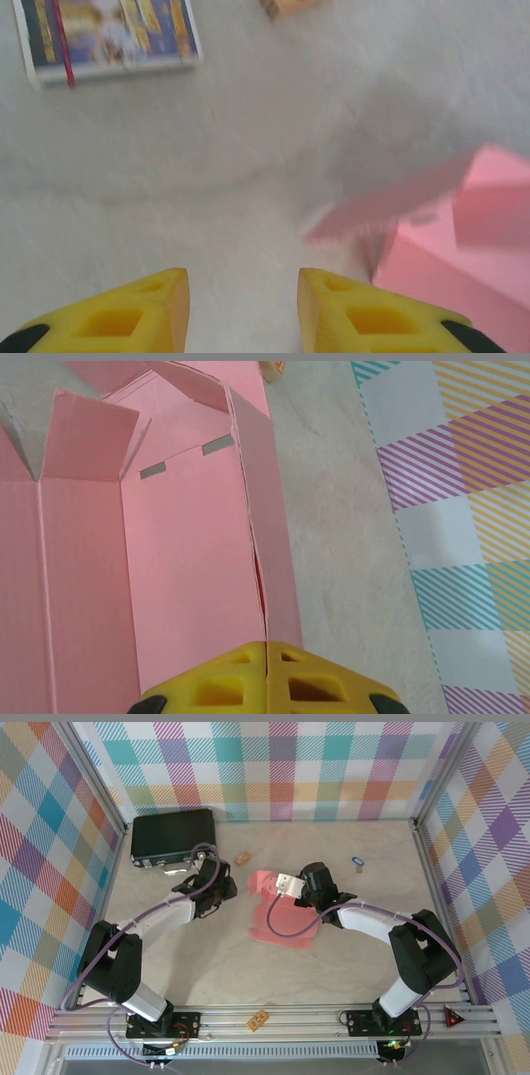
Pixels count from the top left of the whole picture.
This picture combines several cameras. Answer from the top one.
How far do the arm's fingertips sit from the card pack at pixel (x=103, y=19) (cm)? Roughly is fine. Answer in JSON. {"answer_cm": 15}
